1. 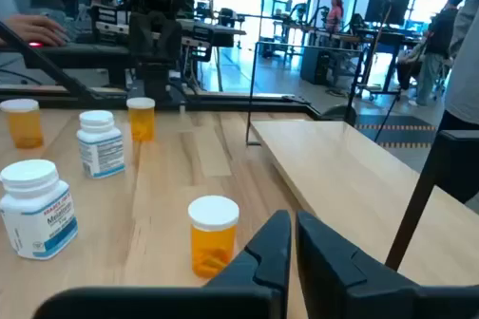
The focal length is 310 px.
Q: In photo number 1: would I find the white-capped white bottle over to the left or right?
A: Left
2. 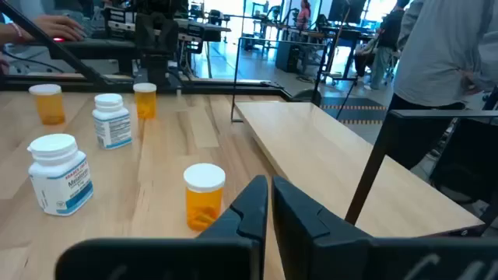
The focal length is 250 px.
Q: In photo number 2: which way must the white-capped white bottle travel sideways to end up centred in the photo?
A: Right
